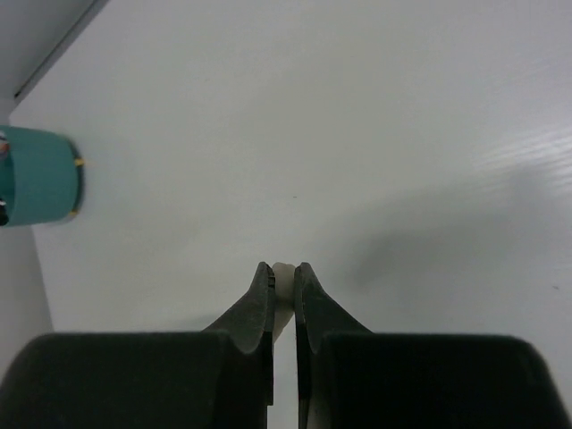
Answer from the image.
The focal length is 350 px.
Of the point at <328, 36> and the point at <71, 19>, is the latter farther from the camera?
Yes.
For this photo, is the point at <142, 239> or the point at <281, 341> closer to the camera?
The point at <281, 341>.
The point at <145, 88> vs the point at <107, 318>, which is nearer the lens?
The point at <145, 88>.
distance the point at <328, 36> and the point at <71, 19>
19.8 in.
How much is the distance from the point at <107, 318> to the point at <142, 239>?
6.6 in.
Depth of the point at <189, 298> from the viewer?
17.1 in.
